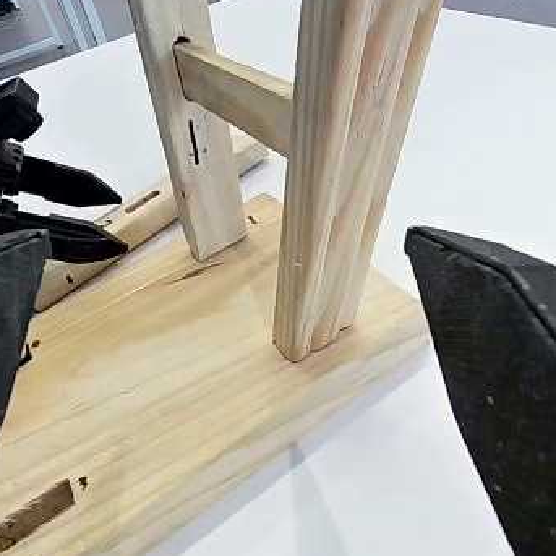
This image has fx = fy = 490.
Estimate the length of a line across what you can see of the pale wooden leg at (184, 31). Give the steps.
True size ≈ 3.4 cm
Edge pixels: (138, 41), (210, 27)
Apparent size = √((210 - 138)² + (41 - 27)²) = 73 px
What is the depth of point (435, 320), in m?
0.09
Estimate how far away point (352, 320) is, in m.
0.23
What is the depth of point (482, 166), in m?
0.35
